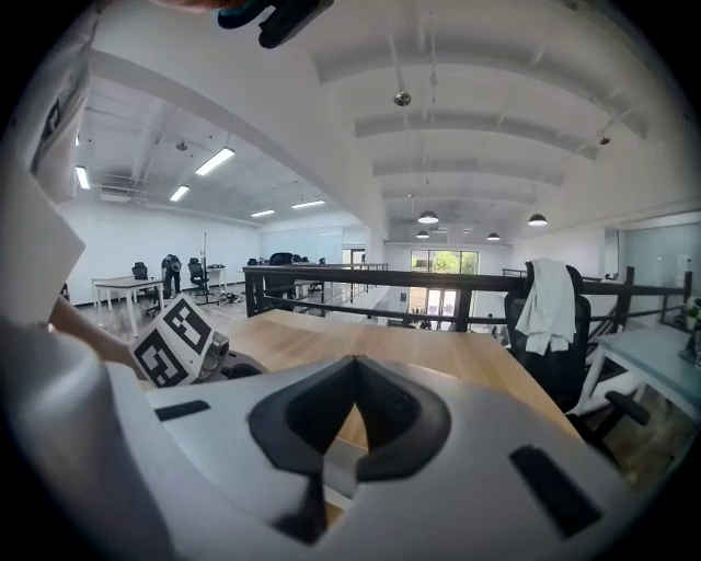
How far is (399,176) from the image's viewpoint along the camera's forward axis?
4.178m

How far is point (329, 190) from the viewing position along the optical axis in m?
2.431

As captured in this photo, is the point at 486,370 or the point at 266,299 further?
the point at 266,299

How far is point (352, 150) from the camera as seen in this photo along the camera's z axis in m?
2.892

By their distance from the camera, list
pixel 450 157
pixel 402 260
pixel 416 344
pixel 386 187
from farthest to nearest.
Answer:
pixel 402 260
pixel 386 187
pixel 450 157
pixel 416 344

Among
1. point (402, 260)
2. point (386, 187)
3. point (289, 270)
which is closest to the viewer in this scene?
point (289, 270)

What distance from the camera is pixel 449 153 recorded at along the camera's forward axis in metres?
3.027

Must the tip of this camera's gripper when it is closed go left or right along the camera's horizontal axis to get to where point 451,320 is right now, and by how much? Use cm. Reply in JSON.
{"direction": "right", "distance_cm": 51.2}

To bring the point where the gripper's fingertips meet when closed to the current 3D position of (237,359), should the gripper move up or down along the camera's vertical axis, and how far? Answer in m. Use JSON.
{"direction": "down", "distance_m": 0.063}

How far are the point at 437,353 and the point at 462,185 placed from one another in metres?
5.308

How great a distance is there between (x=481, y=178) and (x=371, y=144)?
3.005 metres

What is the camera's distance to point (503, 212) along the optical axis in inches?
173.11

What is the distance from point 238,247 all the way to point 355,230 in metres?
4.713

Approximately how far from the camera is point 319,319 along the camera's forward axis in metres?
0.843

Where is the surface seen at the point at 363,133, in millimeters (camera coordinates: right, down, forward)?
(147, -2859, 2707)

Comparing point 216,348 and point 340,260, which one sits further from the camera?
point 340,260

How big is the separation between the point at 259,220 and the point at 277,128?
600.2cm

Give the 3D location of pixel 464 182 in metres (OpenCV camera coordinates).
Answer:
(3.065, -2.635, 3.799)

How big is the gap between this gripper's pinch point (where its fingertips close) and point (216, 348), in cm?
16.4

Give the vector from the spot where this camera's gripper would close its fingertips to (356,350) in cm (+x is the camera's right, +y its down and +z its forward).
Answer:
(1.0, 20.6, 44.6)

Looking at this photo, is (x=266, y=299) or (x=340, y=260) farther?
(x=340, y=260)

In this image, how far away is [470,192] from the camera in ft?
13.295

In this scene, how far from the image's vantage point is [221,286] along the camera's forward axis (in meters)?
5.443

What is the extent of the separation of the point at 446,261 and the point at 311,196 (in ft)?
16.751

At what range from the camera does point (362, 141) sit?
3.051 metres

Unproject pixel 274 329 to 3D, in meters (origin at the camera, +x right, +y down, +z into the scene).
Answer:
(-0.368, 0.240, 0.689)

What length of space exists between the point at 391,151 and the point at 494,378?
4.416 metres
